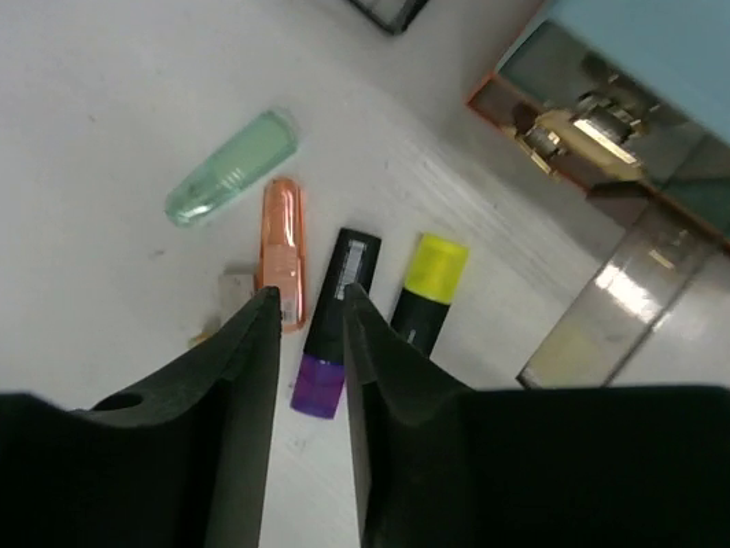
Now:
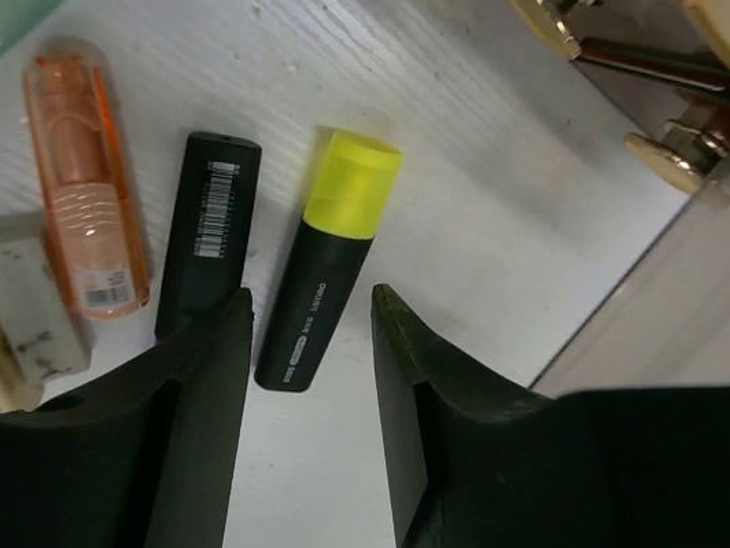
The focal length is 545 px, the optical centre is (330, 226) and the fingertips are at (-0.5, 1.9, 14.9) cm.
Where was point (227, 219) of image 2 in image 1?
[356, 276]
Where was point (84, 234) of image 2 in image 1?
[275, 274]
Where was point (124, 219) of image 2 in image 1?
[299, 271]
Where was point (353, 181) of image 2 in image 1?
[435, 262]
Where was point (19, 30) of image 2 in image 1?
[268, 167]
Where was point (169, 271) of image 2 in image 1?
[319, 307]
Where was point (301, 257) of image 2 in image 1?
[401, 310]
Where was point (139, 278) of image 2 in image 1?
[301, 309]
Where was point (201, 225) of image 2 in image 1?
[340, 279]
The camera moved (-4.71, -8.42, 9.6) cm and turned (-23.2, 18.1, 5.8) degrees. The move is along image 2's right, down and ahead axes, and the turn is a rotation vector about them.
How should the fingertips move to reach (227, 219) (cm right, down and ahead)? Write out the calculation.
In image 1: (356, 276)
Lens distortion: small
Without the rotation = (356, 276) rotated by (23.2, -18.1, -5.8) degrees = (168, 52)
Parallax in y = 52 - 219 = -167 px
Pixels from centre = 52 - 226 = -174 px
Depth = (focal length * move down - pixels from centre * move ahead) / parallax = (545 * (-8.42) - (-174) * 9.6) / (-167) = (-4588.9 - (-1670.4)) / (-167) = -2918.5 / (-167) = 17.5 cm
Right of the camera = (x - centre x) * depth / focal length = (227 - 330) * 17.5 / 545 = -3.3 cm
Down from the camera = (y - centre y) * depth / focal length = (219 - 226) * 17.5 / 545 = -0.2 cm
From the fingertips = (right, down, depth) - fingertips = (-3.3, -0.2, 17.5) - (-0.5, 1.9, 14.9) = (-2.8, -2.1, 2.6) cm
Between the fingers? no
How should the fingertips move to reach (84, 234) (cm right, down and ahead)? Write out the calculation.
In image 1: (275, 274)
Lens distortion: small
Without the rotation = (275, 274) rotated by (23.2, -18.1, -5.8) degrees = (73, 56)
Parallax in y = 56 - 234 = -178 px
Pixels from centre = 56 - 226 = -170 px
Depth = (focal length * move down - pixels from centre * move ahead) / parallax = (545 * (-8.42) - (-170) * 9.6) / (-178) = (-4588.9 - (-1632)) / (-178) = -2956.9 / (-178) = 16.6 cm
Right of the camera = (x - centre x) * depth / focal length = (84 - 330) * 16.6 / 545 = -7.5 cm
Down from the camera = (y - centre y) * depth / focal length = (234 - 226) * 16.6 / 545 = 0.2 cm
From the fingertips = (right, down, depth) - fingertips = (-7.5, 0.2, 16.6) - (-0.5, 1.9, 14.9) = (-7.0, -1.7, 1.7) cm
Between the fingers? no
